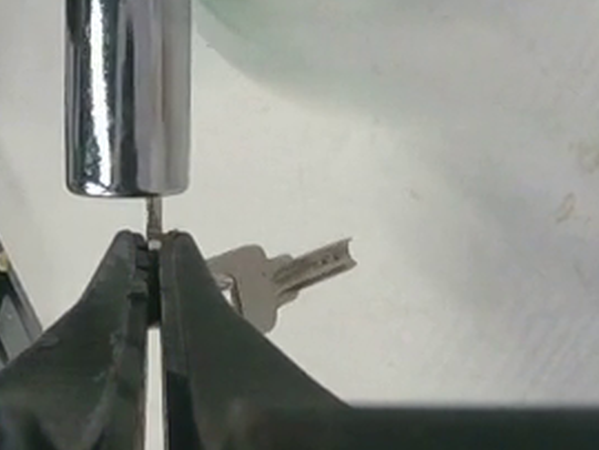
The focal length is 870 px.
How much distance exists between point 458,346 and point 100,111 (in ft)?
0.390

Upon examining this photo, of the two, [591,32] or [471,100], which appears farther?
[471,100]

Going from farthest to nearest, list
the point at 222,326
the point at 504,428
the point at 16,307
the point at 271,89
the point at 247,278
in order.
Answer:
the point at 16,307
the point at 271,89
the point at 247,278
the point at 222,326
the point at 504,428

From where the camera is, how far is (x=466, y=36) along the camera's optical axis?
0.220 metres

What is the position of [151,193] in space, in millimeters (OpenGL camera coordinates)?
(-24, 5, -139)

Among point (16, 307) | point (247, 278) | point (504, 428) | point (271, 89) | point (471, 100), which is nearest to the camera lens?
point (504, 428)

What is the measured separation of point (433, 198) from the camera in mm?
226

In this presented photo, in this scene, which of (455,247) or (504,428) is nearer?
(504,428)

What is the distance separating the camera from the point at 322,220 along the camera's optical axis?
25.4 cm

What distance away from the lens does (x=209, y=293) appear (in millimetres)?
111

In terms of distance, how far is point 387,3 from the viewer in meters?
0.239

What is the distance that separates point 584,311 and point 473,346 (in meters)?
0.030

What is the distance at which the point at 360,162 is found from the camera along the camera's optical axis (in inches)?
9.64

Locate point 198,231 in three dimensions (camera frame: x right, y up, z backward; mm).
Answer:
(-35, -2, -299)

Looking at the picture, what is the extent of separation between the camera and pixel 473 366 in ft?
0.711

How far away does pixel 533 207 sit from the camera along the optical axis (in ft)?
0.676

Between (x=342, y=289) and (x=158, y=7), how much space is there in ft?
0.426

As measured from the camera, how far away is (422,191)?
229 mm

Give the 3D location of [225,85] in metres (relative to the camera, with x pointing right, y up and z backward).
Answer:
(-0.025, 0.047, -0.290)

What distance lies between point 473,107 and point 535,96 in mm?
17

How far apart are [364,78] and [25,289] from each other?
223mm

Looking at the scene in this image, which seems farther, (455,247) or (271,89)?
(271,89)
